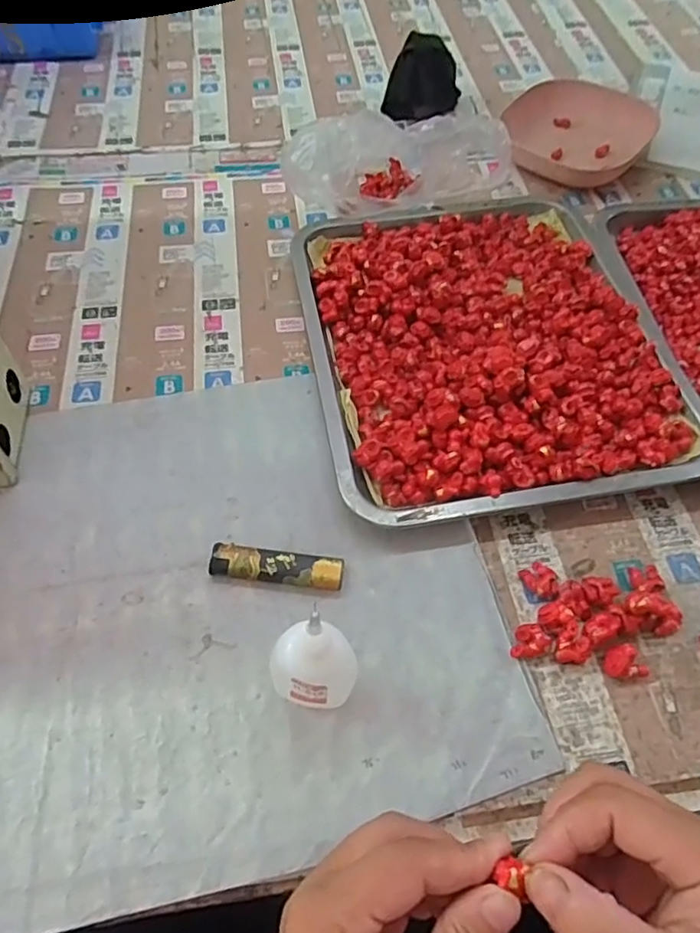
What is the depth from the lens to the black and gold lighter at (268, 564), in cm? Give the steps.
Edges: (210, 557), (343, 576)
True size across the line of sight ~ 8.2 cm
Size in the image = sqrt((343 - 210)**2 + (576 - 557)**2) = 134 px
Focal length ~ 610 px
Depth = focal length * true size / size in the image = 610 * 8.2 / 134 = 37.3 cm
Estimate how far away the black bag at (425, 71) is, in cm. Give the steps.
Edges: (415, 30), (415, 122)
True size across the line of sight ~ 9.8 cm
Size in the image = 122 - 30 = 92 px
Depth = focal length * true size / size in the image = 610 * 9.8 / 92 = 65.0 cm
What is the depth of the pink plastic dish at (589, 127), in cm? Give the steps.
Edges: (501, 119), (659, 119)
True size across the line of sight ~ 16.0 cm
Size in the image = 659 - 501 = 158 px
Depth = focal length * true size / size in the image = 610 * 16.0 / 158 = 61.8 cm
